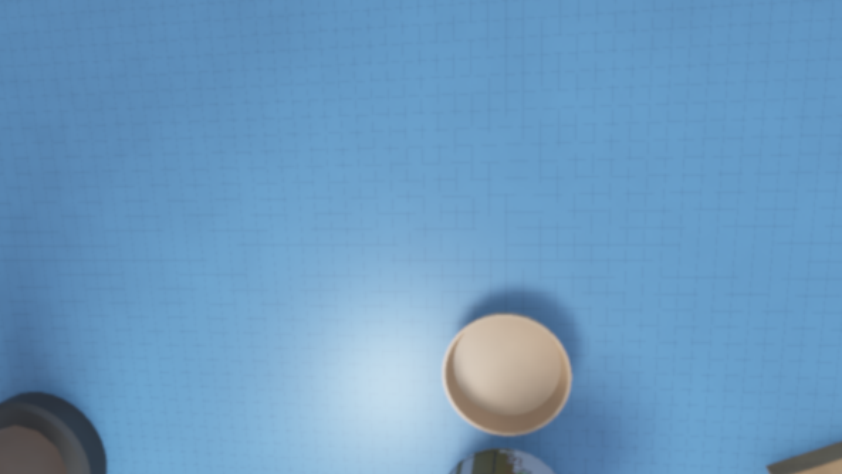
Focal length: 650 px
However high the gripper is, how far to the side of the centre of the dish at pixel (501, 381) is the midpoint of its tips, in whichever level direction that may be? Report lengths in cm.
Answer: 5.5 centimetres.
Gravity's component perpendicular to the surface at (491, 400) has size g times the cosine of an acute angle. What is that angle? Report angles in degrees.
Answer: 0 degrees.
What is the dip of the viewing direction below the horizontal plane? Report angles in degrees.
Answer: 77 degrees.
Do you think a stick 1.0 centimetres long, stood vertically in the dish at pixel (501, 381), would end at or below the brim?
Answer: Yes.
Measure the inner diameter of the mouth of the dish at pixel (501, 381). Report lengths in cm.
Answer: 6.5 centimetres.
